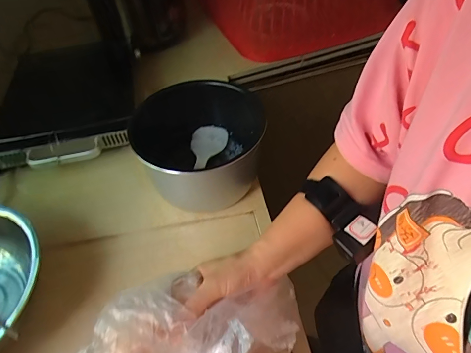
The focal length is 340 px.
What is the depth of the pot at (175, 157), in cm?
58.4
